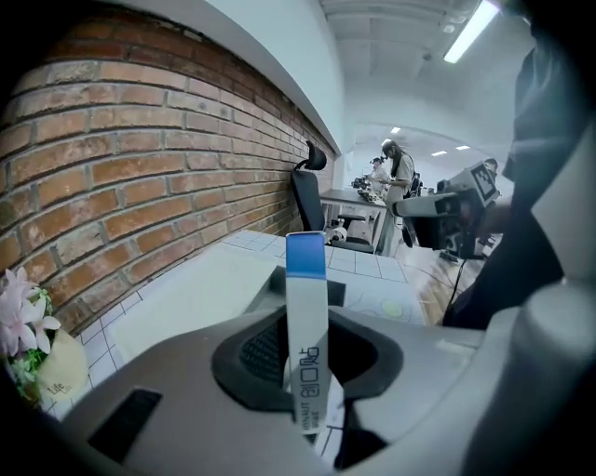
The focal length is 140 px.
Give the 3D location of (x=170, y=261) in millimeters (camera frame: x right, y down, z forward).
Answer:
(-359, 67, 307)

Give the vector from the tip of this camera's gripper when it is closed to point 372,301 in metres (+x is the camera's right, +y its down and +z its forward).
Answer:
(0.137, 0.077, 0.141)

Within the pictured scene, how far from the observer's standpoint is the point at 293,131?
2.655 feet

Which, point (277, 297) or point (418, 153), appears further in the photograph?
point (418, 153)

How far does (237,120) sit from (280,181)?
425 mm

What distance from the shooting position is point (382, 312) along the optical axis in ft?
0.738

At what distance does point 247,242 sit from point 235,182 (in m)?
0.235

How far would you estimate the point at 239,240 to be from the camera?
19.00 inches

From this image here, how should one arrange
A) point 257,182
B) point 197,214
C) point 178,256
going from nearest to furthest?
point 178,256 < point 197,214 < point 257,182

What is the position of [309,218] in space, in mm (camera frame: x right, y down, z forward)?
(59, -116, 861)

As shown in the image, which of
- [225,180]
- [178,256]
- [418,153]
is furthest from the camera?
[418,153]

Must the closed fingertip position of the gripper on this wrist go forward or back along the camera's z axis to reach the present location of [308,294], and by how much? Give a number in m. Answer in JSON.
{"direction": "back", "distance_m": 0.034}

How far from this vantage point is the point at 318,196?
3.592ft

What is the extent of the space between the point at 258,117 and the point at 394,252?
2054 millimetres

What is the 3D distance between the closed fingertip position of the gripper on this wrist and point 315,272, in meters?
0.046

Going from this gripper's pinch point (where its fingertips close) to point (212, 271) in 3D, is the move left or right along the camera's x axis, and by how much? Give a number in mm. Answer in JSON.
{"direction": "left", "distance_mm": 161}

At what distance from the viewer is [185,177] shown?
0.308 meters

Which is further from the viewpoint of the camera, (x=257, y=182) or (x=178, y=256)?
(x=257, y=182)

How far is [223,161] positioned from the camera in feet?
1.350

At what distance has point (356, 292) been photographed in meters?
0.277

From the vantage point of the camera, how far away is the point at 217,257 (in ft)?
0.841

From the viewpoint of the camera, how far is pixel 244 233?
533 millimetres

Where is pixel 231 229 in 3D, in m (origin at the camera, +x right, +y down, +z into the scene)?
(-0.268, -0.033, 0.515)

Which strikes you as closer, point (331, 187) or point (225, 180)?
point (225, 180)

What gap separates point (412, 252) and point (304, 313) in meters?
2.599

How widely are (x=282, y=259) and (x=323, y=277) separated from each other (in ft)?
1.037

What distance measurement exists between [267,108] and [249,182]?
398 mm
